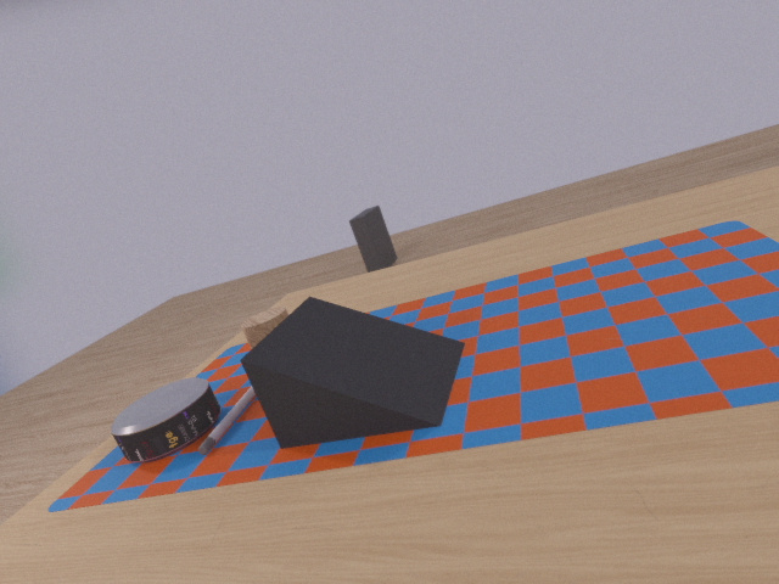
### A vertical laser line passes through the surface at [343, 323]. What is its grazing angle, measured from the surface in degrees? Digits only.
59

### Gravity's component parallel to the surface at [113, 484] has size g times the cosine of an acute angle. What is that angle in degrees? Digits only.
90

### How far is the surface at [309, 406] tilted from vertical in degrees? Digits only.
0

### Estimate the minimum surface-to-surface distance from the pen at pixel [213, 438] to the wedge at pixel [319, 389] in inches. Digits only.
3

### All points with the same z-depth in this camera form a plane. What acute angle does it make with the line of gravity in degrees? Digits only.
15

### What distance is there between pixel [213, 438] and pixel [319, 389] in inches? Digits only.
5

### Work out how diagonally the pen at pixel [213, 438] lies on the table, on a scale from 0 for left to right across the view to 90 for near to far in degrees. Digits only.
78

